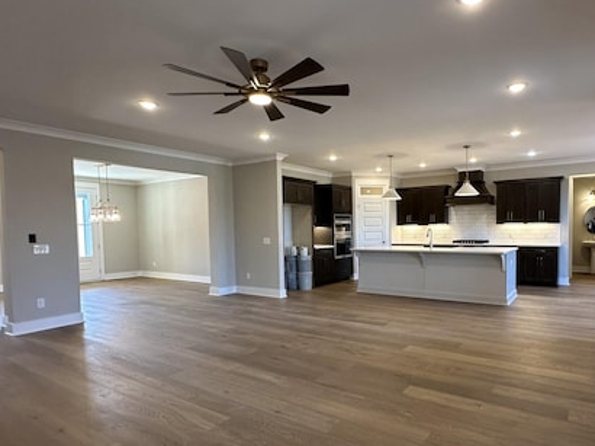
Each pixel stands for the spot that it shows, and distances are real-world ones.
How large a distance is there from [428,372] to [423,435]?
106 centimetres

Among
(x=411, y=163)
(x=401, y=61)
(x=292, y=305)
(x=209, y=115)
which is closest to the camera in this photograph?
(x=401, y=61)

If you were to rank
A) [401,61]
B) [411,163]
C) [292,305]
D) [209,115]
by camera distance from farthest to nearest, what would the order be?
[411,163], [292,305], [209,115], [401,61]

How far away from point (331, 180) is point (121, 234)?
5.94 m

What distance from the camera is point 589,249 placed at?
8.88 metres

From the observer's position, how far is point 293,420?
268 centimetres

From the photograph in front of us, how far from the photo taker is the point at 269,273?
25.6 ft

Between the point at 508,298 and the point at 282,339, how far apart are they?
3934 millimetres

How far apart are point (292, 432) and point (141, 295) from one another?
6705 millimetres

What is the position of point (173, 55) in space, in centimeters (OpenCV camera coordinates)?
(-95, -132, 339)

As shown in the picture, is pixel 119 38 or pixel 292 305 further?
pixel 292 305

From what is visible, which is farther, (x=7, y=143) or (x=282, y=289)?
(x=282, y=289)

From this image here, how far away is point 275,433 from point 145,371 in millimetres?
1866

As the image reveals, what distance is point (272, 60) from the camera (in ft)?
11.1

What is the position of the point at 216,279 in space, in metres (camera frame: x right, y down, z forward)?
(-1.56, 1.20, 8.17)

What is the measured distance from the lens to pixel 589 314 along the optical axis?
493 cm

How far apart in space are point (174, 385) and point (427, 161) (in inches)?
265

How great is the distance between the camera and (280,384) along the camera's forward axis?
3334 mm

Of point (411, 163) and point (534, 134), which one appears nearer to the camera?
point (534, 134)

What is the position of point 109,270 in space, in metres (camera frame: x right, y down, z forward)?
(-4.84, 1.34, 11.09)

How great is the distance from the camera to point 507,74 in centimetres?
342

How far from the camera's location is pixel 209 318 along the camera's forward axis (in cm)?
603

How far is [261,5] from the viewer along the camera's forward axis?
2.60 metres
